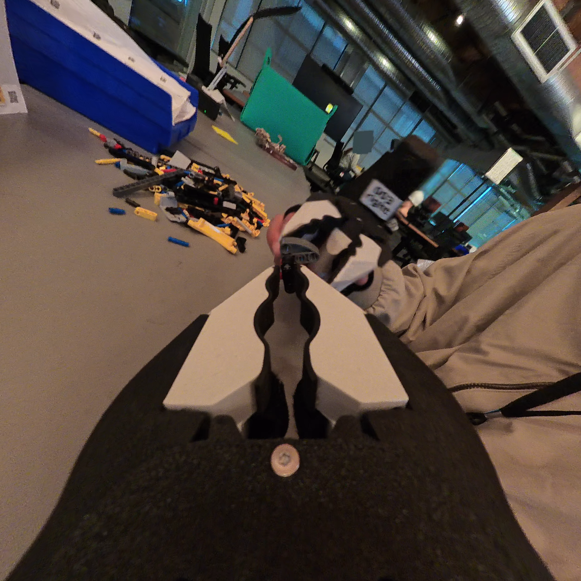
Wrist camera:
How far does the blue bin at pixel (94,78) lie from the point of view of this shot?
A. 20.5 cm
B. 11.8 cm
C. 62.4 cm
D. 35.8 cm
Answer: D.
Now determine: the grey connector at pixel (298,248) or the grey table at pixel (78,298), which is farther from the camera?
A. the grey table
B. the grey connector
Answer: A.
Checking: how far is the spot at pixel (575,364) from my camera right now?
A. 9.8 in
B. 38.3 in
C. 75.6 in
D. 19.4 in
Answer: A.
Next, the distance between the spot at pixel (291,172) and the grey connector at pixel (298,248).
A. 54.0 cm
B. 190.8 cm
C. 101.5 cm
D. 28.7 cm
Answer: C.
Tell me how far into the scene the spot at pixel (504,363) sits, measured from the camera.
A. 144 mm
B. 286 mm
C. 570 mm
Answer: B.
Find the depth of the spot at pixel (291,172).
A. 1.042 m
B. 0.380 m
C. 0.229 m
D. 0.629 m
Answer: A.
